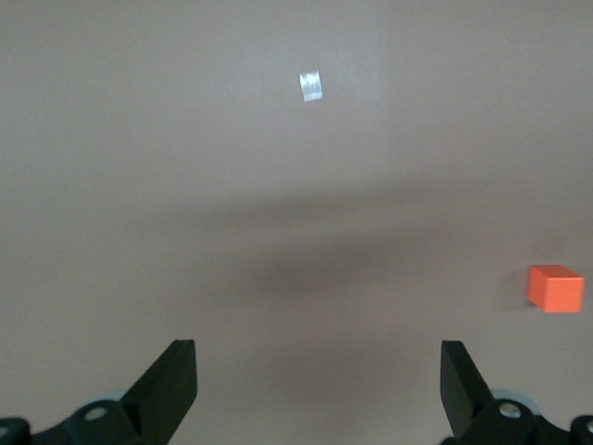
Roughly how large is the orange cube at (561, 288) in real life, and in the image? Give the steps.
True span ≈ 7.1 cm
Edge pixels: (527, 288), (583, 288)
Apparent span = 583 - 527 = 56 px
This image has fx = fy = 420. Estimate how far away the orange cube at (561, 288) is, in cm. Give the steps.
Distance from the camera = focal length × true span / apparent span = 420 × 7.1 / 56 = 53.2 cm
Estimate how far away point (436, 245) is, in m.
0.57
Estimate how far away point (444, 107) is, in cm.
53.7
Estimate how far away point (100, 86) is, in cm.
49.6
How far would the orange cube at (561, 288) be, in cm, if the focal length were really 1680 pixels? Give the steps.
Distance from the camera = focal length × true span / apparent span = 1680 × 7.1 / 56 = 213.0 cm
